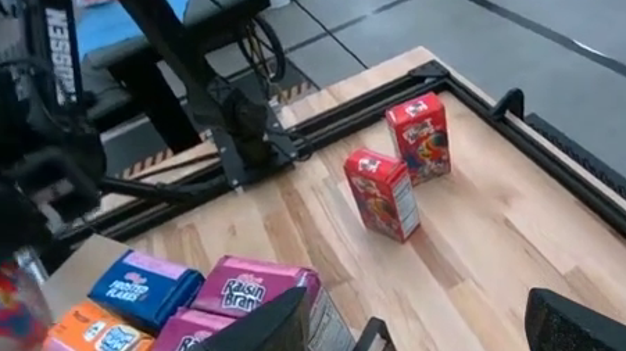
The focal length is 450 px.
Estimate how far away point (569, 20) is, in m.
2.482
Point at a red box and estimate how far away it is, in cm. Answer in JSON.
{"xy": [415, 118], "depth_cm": 60.5}
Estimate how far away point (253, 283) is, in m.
0.271
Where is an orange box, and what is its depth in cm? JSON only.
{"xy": [97, 347], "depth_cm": 26.5}
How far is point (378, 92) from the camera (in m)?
0.849
